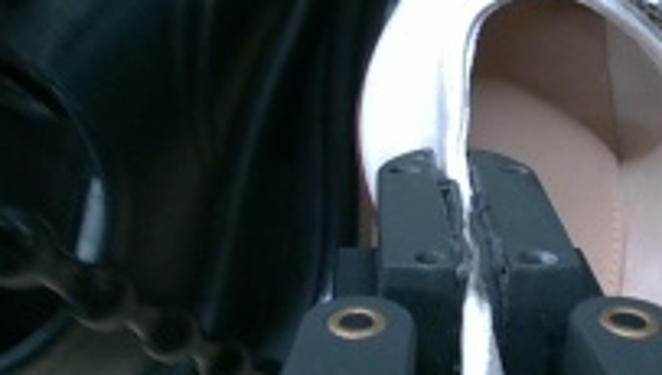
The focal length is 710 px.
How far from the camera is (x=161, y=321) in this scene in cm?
19.7

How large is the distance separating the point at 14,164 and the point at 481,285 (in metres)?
0.16

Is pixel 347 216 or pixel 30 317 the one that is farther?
pixel 347 216

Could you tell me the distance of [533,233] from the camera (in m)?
0.09

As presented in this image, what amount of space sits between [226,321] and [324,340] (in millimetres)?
176

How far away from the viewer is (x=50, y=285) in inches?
6.36

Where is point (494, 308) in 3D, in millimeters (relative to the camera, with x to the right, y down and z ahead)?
(20, 15, 85)

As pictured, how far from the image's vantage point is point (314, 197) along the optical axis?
9.94 inches

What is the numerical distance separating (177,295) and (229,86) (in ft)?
0.22

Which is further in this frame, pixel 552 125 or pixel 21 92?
pixel 21 92

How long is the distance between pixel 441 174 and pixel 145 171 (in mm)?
125

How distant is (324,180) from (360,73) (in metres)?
0.04

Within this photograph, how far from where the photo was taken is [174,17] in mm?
213

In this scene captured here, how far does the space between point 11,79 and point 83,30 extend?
0.03 metres

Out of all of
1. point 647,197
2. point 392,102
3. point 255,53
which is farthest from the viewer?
point 255,53

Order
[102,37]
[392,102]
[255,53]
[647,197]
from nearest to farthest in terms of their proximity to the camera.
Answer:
[392,102] < [647,197] < [102,37] < [255,53]

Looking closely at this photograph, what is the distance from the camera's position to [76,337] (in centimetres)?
20.4

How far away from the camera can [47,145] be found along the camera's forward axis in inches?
8.02

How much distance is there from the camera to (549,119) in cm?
16.8

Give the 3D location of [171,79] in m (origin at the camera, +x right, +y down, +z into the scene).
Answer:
(-0.047, -0.032, 0.214)

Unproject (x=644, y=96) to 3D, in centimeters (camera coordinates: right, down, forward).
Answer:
(7.3, -2.1, 16.0)

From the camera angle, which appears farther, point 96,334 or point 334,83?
point 334,83

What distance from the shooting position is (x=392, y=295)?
0.265 ft
